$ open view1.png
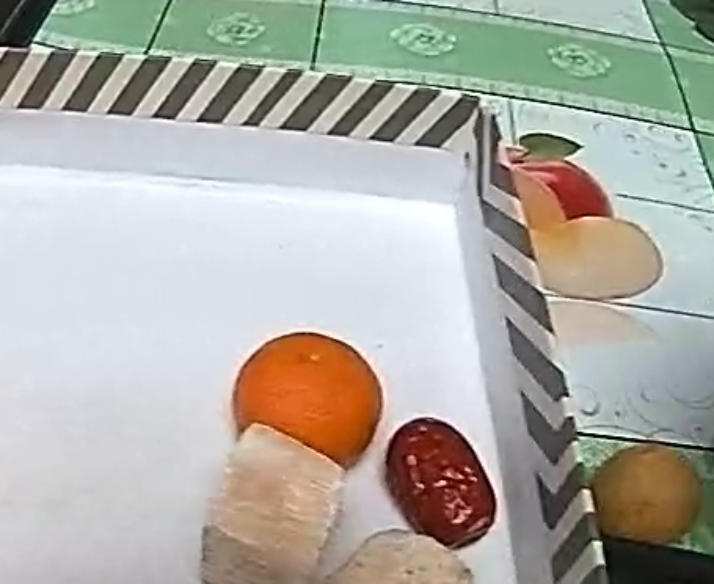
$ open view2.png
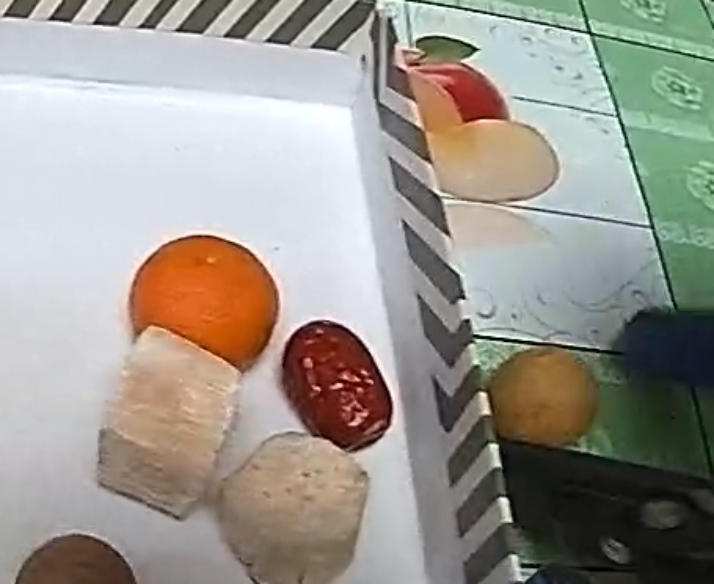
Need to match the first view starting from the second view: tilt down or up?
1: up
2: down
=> 1
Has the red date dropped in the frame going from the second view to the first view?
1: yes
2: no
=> 1
